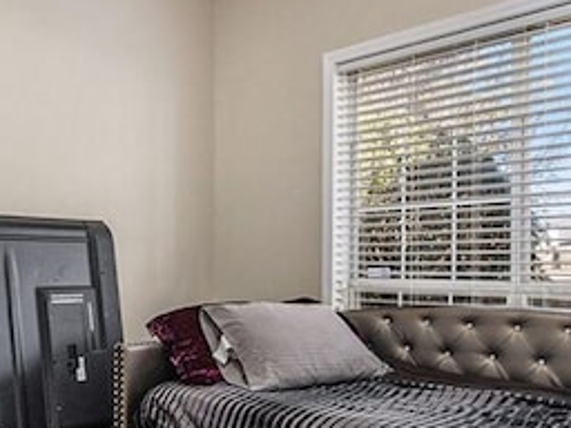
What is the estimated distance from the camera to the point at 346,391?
2477 mm

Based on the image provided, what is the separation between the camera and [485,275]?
9.59 feet

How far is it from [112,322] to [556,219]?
1.82m

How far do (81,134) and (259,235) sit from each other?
3.30ft

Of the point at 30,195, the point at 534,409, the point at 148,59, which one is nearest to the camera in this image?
the point at 534,409

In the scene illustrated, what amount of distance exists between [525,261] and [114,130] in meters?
1.89

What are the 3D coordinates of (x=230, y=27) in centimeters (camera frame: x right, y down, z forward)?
(-30, -95, 388)

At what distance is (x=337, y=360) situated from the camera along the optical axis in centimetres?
266

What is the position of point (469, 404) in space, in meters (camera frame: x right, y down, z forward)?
(0.57, 0.61, 2.30)

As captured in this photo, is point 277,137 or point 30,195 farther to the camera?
point 277,137

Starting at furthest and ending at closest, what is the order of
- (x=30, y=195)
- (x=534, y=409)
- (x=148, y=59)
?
1. (x=148, y=59)
2. (x=30, y=195)
3. (x=534, y=409)

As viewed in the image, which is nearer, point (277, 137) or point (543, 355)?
point (543, 355)

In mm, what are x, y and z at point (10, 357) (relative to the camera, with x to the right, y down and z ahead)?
(-1098, 569, 2696)

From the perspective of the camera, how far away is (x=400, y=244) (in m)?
3.20

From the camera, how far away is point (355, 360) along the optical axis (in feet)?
8.90

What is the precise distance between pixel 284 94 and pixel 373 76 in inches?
18.5

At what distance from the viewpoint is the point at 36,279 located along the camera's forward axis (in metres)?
2.88

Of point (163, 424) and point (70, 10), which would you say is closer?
point (163, 424)

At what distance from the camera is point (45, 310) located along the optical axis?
9.33 feet

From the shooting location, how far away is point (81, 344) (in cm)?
292

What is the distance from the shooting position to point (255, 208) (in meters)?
3.67

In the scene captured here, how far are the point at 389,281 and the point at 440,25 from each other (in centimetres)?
105

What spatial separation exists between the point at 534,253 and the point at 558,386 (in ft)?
1.70
